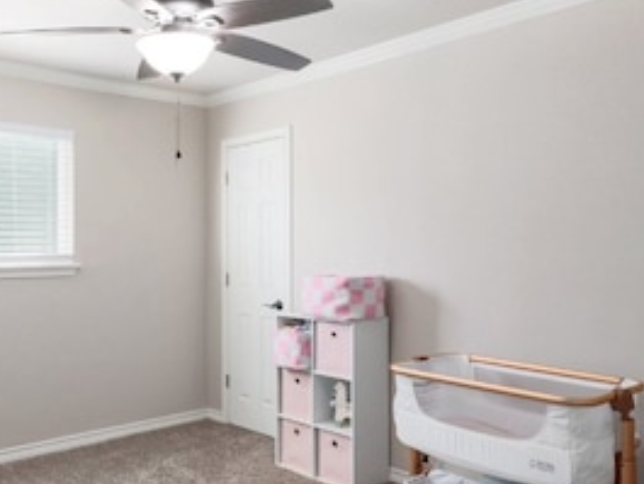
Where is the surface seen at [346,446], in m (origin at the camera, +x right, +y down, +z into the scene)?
(0.11, 1.11, 3.69)

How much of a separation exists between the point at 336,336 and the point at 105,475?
1.53 m

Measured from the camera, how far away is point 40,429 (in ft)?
13.4

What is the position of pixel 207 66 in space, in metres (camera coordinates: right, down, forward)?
(-0.73, -1.09, 4.23)

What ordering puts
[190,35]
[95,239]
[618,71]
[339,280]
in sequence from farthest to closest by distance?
[95,239]
[339,280]
[618,71]
[190,35]

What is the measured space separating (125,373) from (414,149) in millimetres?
2433

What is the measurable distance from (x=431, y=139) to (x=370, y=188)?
48 cm

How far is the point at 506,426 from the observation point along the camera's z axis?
9.96 ft

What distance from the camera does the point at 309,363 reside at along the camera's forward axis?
3.90 m

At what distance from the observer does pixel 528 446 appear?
8.49 feet

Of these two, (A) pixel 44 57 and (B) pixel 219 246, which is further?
(B) pixel 219 246

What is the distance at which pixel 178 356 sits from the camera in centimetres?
485

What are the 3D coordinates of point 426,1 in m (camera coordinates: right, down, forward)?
(0.47, -1.11, 3.24)

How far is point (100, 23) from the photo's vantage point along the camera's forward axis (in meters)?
3.33

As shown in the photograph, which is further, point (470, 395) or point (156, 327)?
point (156, 327)

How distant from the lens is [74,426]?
4245mm

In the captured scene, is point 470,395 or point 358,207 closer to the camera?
point 470,395

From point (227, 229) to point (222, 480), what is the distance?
1.86 m

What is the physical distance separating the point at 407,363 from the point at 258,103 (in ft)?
7.08

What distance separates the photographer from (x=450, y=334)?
11.9ft

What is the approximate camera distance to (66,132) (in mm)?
4272

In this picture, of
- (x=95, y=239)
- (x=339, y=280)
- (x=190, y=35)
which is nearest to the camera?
(x=190, y=35)

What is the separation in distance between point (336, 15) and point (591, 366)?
2.00 meters
